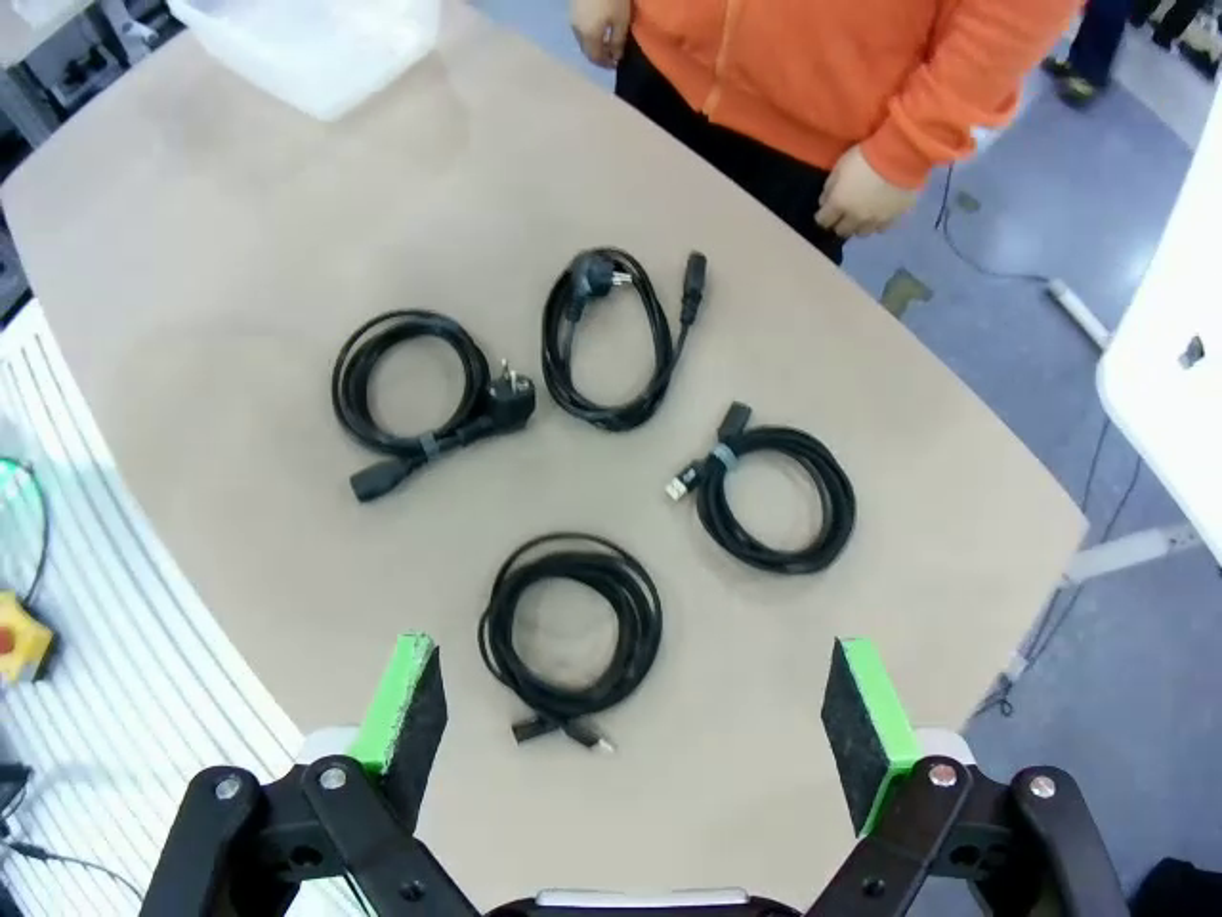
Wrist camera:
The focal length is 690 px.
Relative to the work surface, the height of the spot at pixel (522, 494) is 0 centimetres.
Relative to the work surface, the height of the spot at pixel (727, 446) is 2 centimetres.
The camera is 51 centimetres above the work surface.
